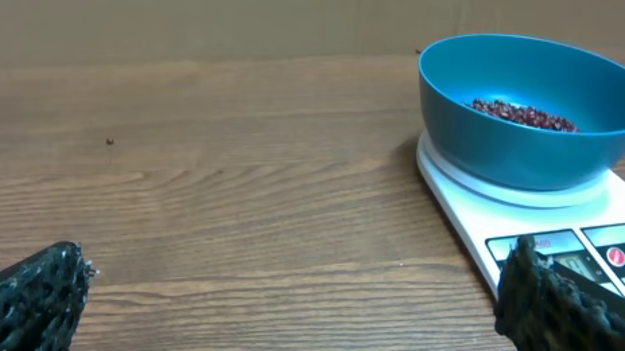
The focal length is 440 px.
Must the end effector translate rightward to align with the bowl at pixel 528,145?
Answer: Yep.
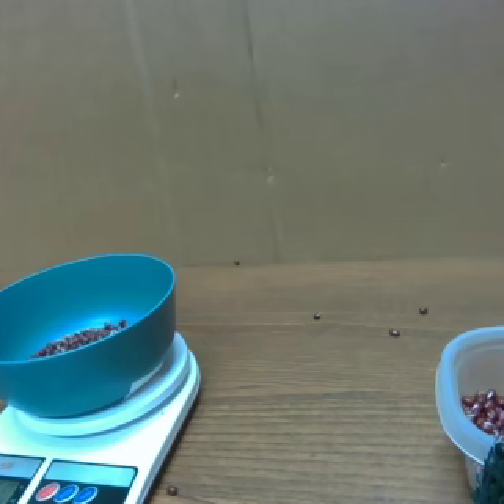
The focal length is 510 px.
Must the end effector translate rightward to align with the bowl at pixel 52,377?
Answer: Nope.
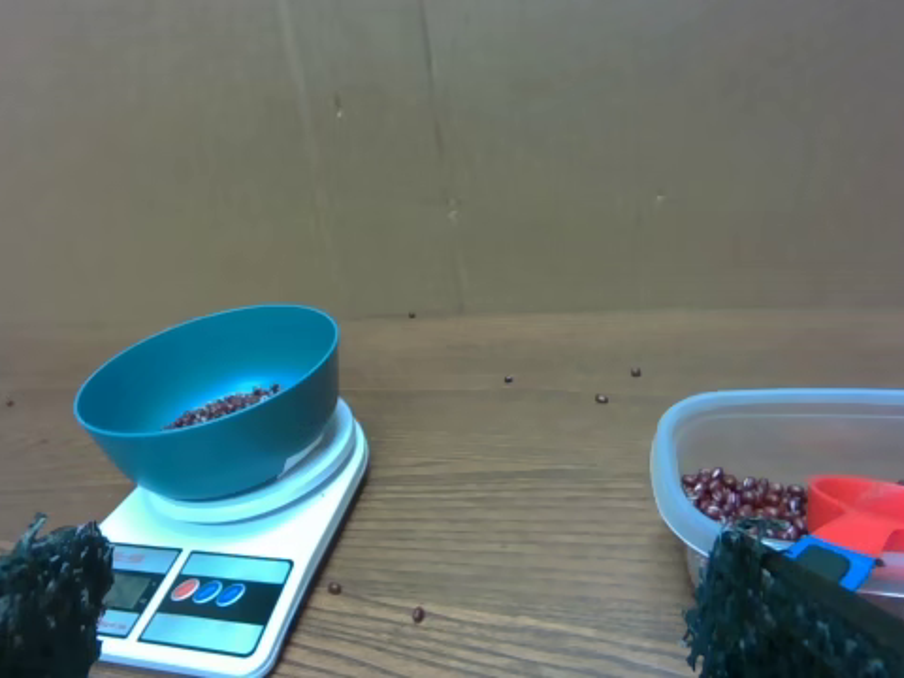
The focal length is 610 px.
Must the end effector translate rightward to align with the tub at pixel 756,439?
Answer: Yep.
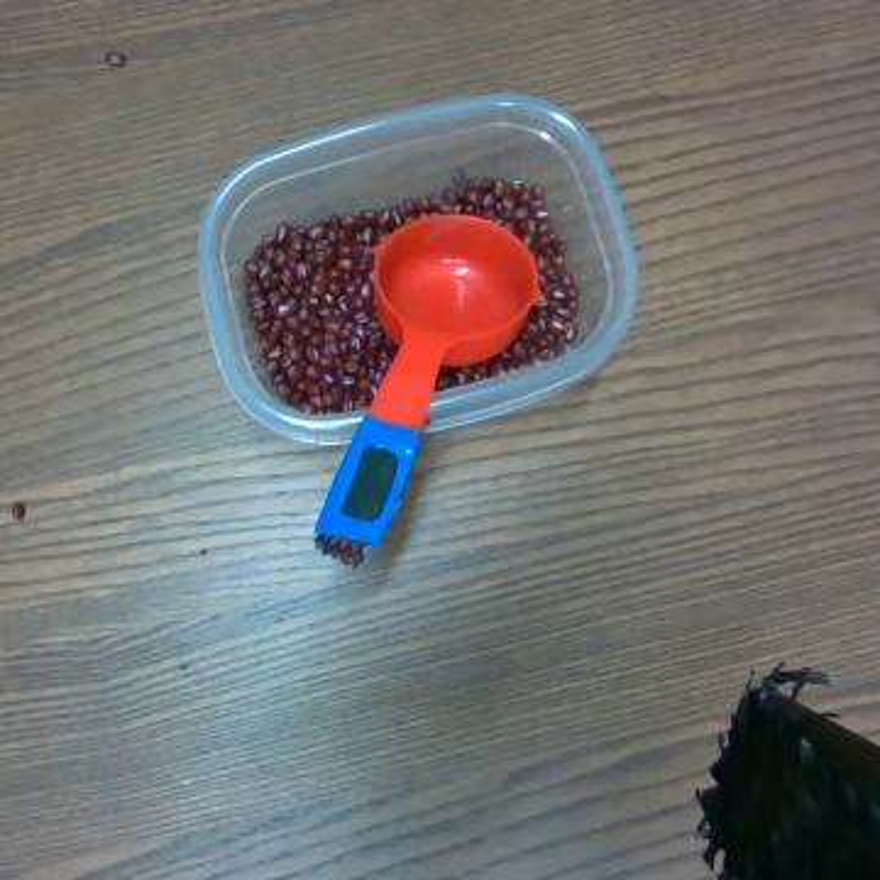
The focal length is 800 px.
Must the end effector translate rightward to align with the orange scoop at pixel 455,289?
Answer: Yep.
